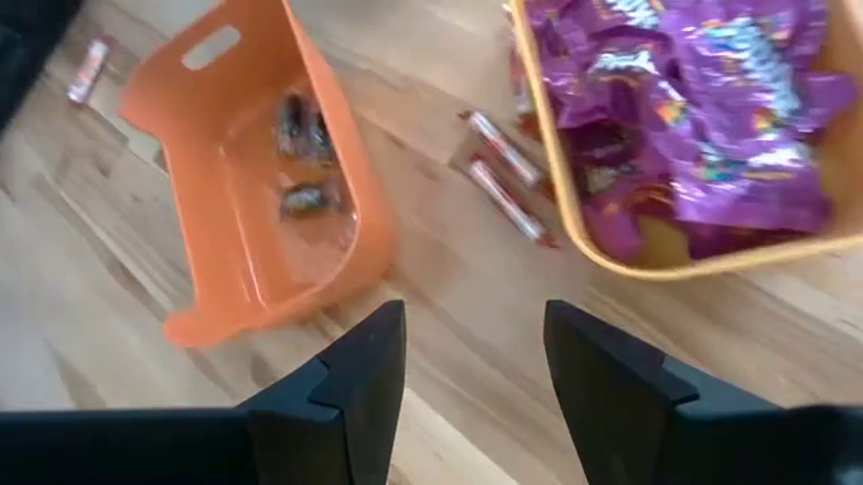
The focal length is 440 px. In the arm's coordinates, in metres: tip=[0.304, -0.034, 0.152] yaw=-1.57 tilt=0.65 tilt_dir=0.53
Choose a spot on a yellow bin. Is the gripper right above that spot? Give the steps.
Yellow bin: at (634, 249)
Going straight down, the gripper lands at: (558, 325)
Offset right in the picture ≈ 0.043 m
Offset up in the picture ≈ 0.040 m
Picture right, in the arm's axes = (cos(yaw), sin(yaw)) = (cos(-1.57), sin(-1.57)) = (0.001, -1.000)
Picture up, in the arm's axes = (-sin(yaw), cos(yaw)) = (1.000, 0.001)
Move = offset right × picture right + offset up × picture up = 0.043 × (0.001, -1.000) + 0.040 × (1.000, 0.001) = (0.040, -0.043) m
New position = tip + move = (0.304, -0.034) + (0.040, -0.043) = (0.344, -0.077) m
Length of the move = √(0.040² + (-0.043)²) = 0.059 m
Lined up (within 0.02 m)? 0.059 ≥ 0.02, so no
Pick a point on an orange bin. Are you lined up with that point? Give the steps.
Orange bin: at (256, 202)
Going straight down, the gripper lands at: (558, 325)
Offset right in the picture ≈ -0.225 m
Offset up in the picture ≈ 0.095 m
Picture right, in the arm's axes = (cos(yaw), sin(yaw)) = (cos(-1.57), sin(-1.57)) = (0.001, -1.000)
Picture up, in the arm's axes = (-sin(yaw), cos(yaw)) = (1.000, 0.001)
Move = offset right × picture right + offset up × picture up = -0.225 × (0.001, -1.000) + 0.095 × (1.000, 0.001) = (0.095, 0.225) m
New position = tip + move = (0.304, -0.034) + (0.095, 0.225) = (0.399, 0.191) m
Length of the move = √(0.095² + 0.225²) = 0.244 m
Lined up (within 0.02 m)? 0.244 ≥ 0.02, so no
